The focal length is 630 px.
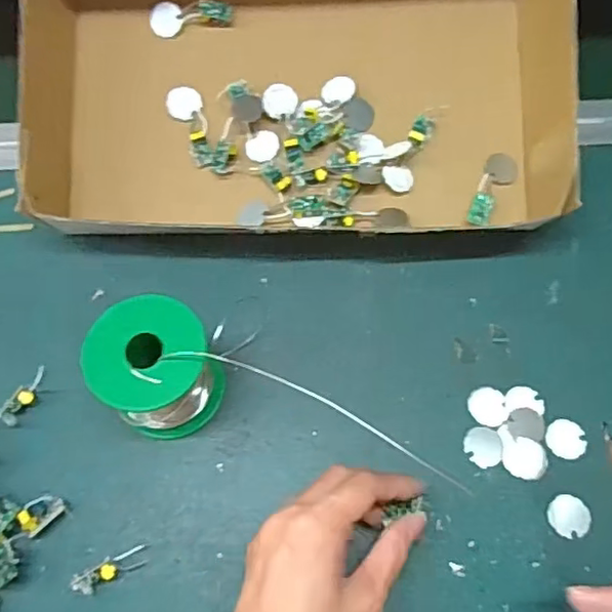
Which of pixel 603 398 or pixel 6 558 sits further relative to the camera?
pixel 603 398

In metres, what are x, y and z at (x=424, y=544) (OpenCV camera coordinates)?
(0.072, 0.144, 0.378)

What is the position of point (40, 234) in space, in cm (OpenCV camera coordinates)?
(-19.8, -5.4, 47.8)

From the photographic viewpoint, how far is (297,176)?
46.3 centimetres

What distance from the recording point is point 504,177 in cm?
47.0

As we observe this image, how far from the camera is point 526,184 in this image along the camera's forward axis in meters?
0.467

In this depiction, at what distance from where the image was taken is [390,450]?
1.302 ft

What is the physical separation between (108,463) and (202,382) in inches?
3.00

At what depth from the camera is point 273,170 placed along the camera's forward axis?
46.5 cm

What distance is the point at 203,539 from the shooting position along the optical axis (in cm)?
38.5

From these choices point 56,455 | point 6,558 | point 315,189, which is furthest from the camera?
point 315,189

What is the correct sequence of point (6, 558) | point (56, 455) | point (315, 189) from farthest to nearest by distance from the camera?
point (315, 189) > point (56, 455) > point (6, 558)

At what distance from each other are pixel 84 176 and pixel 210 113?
0.348 ft

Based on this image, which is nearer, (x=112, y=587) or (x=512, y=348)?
(x=112, y=587)

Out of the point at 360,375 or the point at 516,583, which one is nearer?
the point at 516,583

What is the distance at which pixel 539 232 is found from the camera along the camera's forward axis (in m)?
0.461

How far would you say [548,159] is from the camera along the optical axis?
0.436 m

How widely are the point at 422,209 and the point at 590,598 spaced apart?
0.276 m

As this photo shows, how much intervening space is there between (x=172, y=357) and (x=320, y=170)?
0.187 meters

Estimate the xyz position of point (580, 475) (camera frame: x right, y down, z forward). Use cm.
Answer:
(17.3, 10.6, 38.9)

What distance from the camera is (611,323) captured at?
1.429ft

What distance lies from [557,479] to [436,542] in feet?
0.285

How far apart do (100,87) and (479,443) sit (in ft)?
1.247
